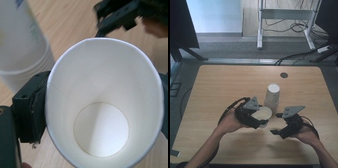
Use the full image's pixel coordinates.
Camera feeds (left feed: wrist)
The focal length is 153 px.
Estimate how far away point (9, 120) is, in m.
0.065
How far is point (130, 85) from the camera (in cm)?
11.2
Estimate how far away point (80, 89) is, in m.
0.125
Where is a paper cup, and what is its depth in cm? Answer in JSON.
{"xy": [104, 101], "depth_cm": 14.9}
